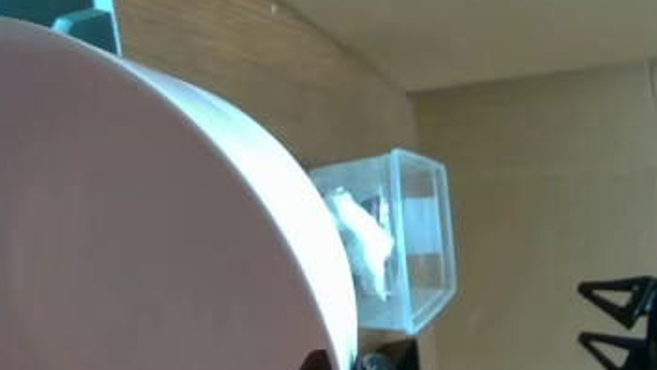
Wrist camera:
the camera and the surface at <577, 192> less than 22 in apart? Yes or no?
No.

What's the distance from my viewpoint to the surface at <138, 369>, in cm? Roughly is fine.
About 14 cm.

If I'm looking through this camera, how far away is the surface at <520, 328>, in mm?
About 1184 mm.

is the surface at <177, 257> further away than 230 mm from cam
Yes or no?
No.

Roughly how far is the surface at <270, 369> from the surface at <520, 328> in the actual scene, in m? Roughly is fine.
About 1.15 m.

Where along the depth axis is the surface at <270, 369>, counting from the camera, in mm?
About 128 mm.

